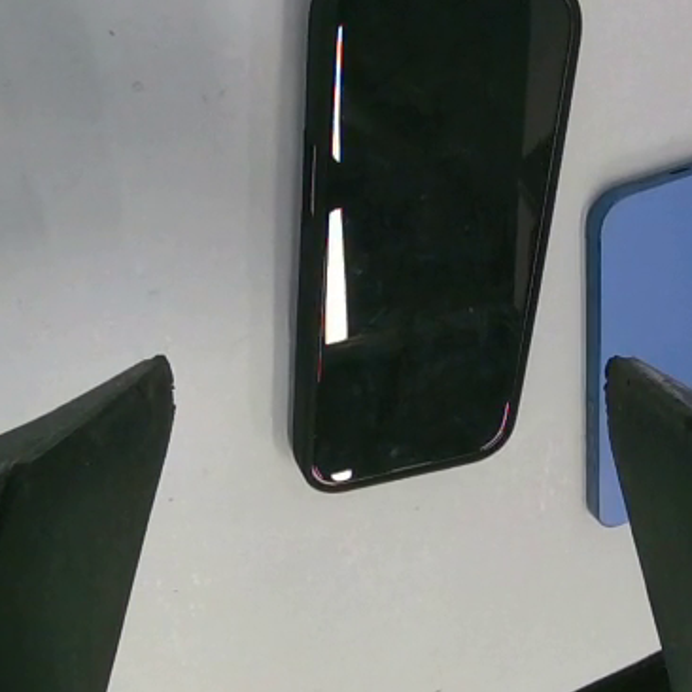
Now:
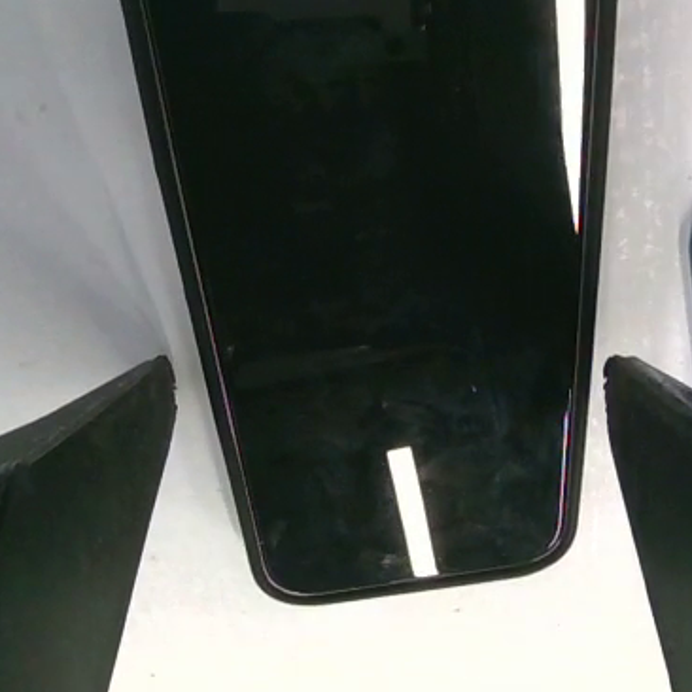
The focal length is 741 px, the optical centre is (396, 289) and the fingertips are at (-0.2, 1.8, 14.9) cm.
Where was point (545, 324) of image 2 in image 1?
[515, 267]
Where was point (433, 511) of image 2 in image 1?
[430, 408]
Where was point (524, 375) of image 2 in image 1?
[499, 302]
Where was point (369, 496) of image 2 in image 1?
[394, 395]
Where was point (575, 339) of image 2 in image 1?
[530, 282]
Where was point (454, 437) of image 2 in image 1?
[453, 347]
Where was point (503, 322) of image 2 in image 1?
[492, 264]
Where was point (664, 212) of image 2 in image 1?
[574, 196]
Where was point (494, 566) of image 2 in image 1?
[460, 454]
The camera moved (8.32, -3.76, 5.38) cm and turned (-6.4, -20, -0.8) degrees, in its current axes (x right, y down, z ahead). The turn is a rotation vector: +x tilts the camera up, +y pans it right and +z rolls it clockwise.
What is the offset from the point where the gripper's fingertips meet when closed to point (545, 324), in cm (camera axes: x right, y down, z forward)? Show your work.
Same point in image 1: (515, 267)
Lens distortion: small
Corrected for the turn = (515, 267) rotated by (6.4, 20, 0.8) degrees = (813, 178)
Disparity in x = 813 - 545 = 268 px
Pixels from centre = 813 - 396 = 417 px
Depth = (focal length * move right - pixels from centre * move ahead) / disparity = (741 * 8.32 - 417 * 5.38) / 268 = (6165.12 - 2243.46) / 268 = 3921.66 / 268 = 14.6 cm
Right of the camera = (x - centre x) * depth / focal length = (545 - 396) * 14.6 / 741 = 2.9 cm
Down from the camera = (y - centre y) * depth / focal length = (324 - 289) * 14.6 / 741 = 0.7 cm
From the fingertips = (right, down, depth) - fingertips = (2.9, 0.7, 14.6) - (-0.2, 1.8, 14.9) = (3.1, -1.1, -0.3) cm
Between the fingers? maybe
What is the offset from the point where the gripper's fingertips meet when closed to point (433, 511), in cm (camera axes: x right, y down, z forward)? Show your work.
Same point in image 1: (430, 408)
Lens distortion: small
Corrected for the turn = (430, 408) rotated by (6.4, 20, 0.8) degrees = (702, 332)
Disparity in x = 702 - 433 = 269 px
Pixels from centre = 702 - 396 = 306 px
Depth = (focal length * move right - pixels from centre * move ahead) / disparity = (741 * 8.32 - 306 * 5.38) / 269 = (6165.12 - 1646.28) / 269 = 4518.84 / 269 = 16.8 cm
Right of the camera = (x - centre x) * depth / focal length = (433 - 396) * 16.8 / 741 = 0.8 cm
Down from the camera = (y - centre y) * depth / focal length = (511 - 289) * 16.8 / 741 = 5.0 cm
From the fingertips = (right, down, depth) - fingertips = (0.8, 5.0, 16.8) - (-0.2, 1.8, 14.9) = (1.0, 3.2, 1.9) cm
Between the fingers? no
